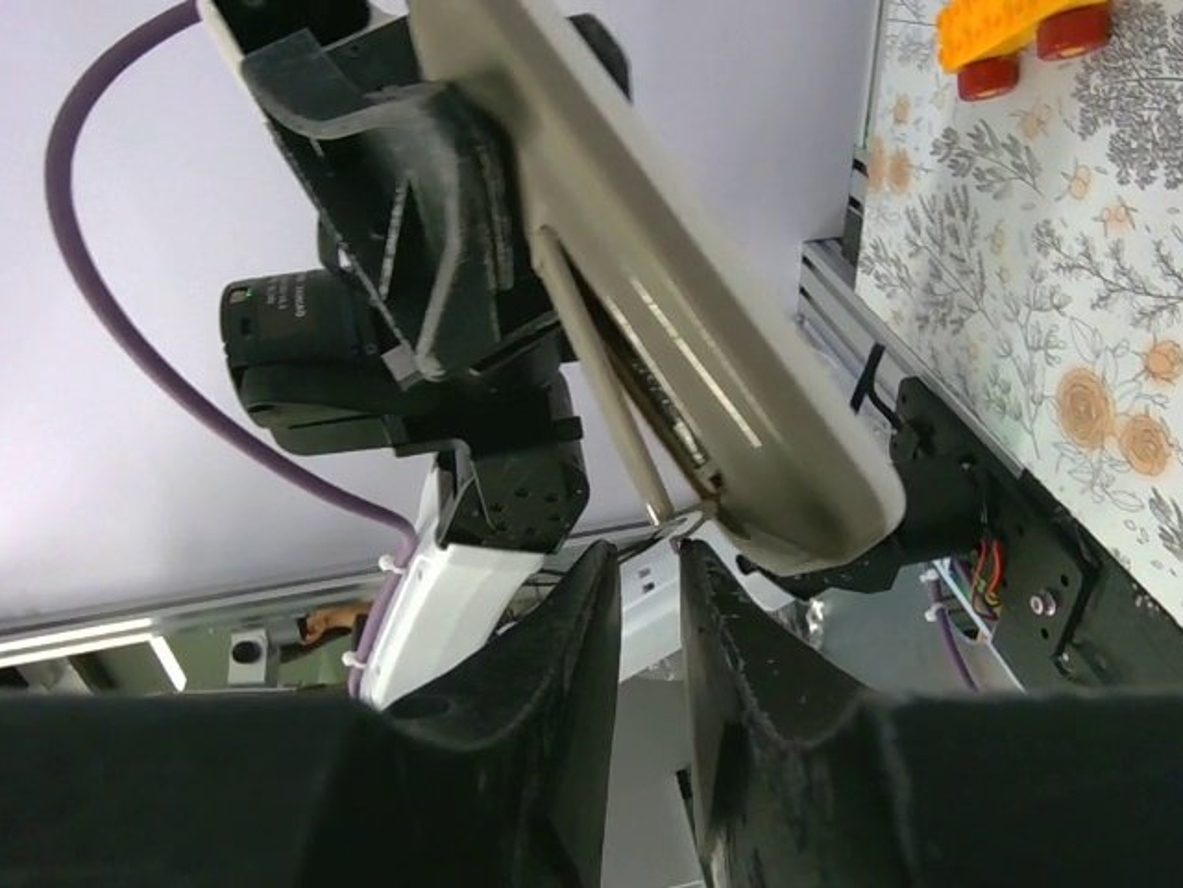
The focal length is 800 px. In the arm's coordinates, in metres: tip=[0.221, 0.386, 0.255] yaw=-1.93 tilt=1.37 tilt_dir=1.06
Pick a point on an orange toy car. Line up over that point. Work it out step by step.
Orange toy car: pixel (976, 60)
Where the gripper would land: right of the image
Error right in the image ≈ -0.286 m
Error up in the image ≈ -0.003 m
Image right, in the arm's axes = (cos(yaw), sin(yaw)) = (cos(-1.93), sin(-1.93)) = (-0.352, -0.936)
Image up, in the arm's axes = (-sin(yaw), cos(yaw)) = (0.936, -0.352)
Move = error right · image right + error up · image up = -0.286 · (-0.352, -0.936) + (-0.003) · (0.936, -0.352) = (0.098, 0.269) m
Goal = tip + move = (0.221, 0.386) + (0.098, 0.269) = (0.319, 0.655) m
Distance to move = √(0.098² + 0.269²) = 0.286 m
Already lined up (within 0.02 m)? 0.286 ≥ 0.02, so no
